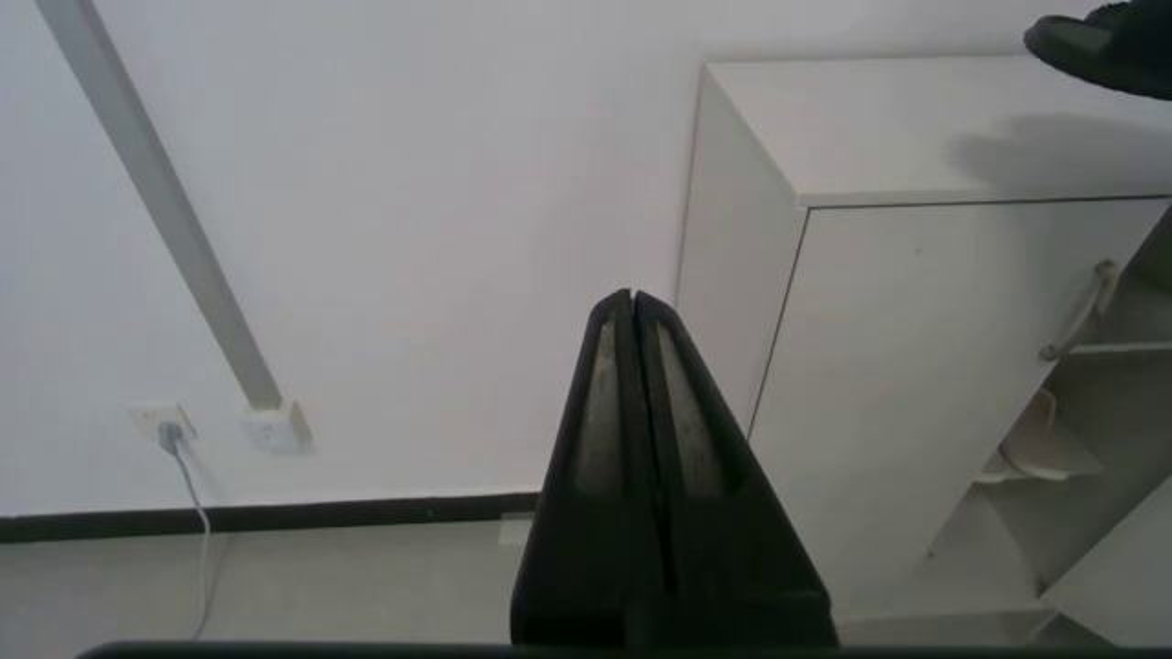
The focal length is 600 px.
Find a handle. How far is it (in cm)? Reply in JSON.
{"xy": [1055, 350], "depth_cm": 43.4}
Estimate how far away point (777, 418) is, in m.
0.454
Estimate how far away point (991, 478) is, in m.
0.641
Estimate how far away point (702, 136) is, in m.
0.553
